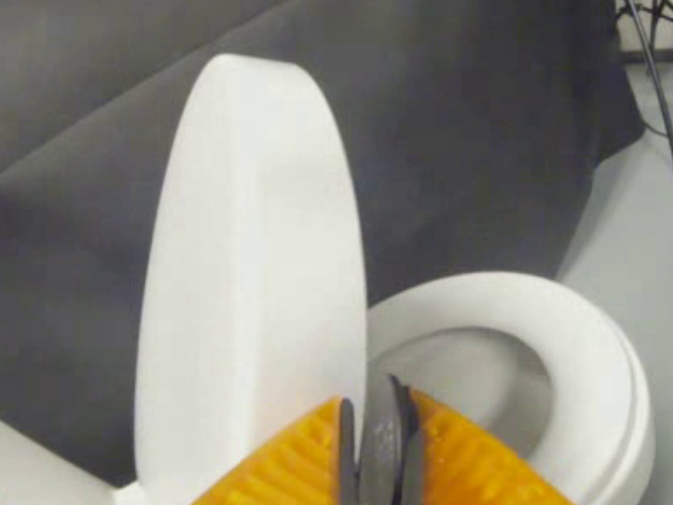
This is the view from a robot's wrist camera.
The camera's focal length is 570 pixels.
**Question:** Measure the straight-line distance from the surface at [70, 502] to the light stand leg @ [651, 64]. (Unit: inches)
**Answer:** 51.1 inches.

**Question:** Which is farther out, the surface at [96, 460] or the surface at [606, 447]?
**Answer:** The surface at [96, 460].

**Question:** Depth order question: does the light stand leg @ [651, 64] come after the surface at [35, 286] going away from the camera?
**Answer:** Yep.

**Question:** Estimate the camera's range to the surface at [647, 191]. (Unit: inches)
**Answer:** 40.9 inches.

**Question:** Depth estimate for the surface at [56, 146], please. (Unit: inches)
**Answer:** 24.1 inches.

**Question:** closer to camera: the surface at [70, 502] or the surface at [609, 490]?
**Answer:** The surface at [609, 490].

**Question:** Next, the distance between the surface at [647, 191] and the surface at [96, 460]. (Unit: inches)
**Answer:** 46.0 inches.

